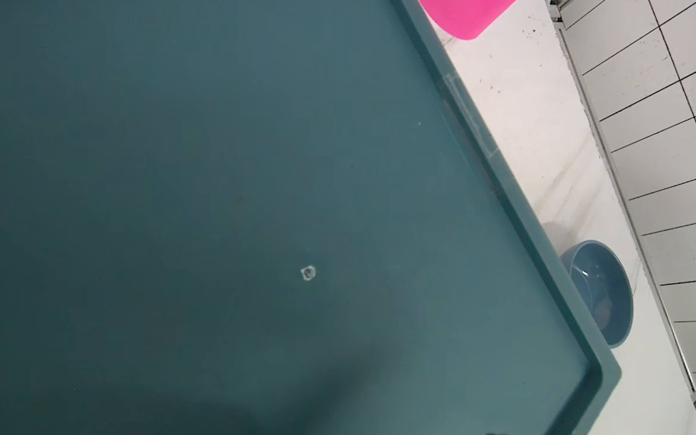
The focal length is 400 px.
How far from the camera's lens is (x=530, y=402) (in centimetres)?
13.5

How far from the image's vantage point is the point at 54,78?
0.372 feet

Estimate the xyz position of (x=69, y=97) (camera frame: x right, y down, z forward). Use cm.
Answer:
(-7.6, -3.0, 11.3)

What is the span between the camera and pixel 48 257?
10.1cm

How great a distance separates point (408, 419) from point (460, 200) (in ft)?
0.248

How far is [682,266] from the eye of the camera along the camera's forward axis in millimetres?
569

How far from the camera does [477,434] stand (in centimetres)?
12.5

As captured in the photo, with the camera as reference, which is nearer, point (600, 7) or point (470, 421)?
point (470, 421)

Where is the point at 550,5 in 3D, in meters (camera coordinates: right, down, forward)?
(0.335, -0.325, 0.648)

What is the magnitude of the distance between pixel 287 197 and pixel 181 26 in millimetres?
62

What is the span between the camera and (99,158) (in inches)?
4.40

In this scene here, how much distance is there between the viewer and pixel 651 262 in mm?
602

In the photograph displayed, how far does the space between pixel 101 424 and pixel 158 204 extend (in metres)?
0.053

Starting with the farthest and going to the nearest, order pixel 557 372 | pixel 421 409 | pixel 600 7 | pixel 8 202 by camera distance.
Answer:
pixel 600 7, pixel 557 372, pixel 421 409, pixel 8 202

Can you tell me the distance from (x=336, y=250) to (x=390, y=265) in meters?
0.019

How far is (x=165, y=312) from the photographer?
0.350 feet

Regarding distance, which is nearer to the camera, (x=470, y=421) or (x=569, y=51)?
(x=470, y=421)

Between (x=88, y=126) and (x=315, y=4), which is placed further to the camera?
(x=315, y=4)

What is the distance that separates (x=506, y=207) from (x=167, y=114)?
0.406ft

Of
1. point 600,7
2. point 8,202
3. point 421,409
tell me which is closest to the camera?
point 8,202

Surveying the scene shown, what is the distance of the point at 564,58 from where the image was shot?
0.601m

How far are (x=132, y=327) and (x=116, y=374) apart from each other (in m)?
0.011

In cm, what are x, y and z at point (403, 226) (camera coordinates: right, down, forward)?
(2.0, 0.3, 13.9)
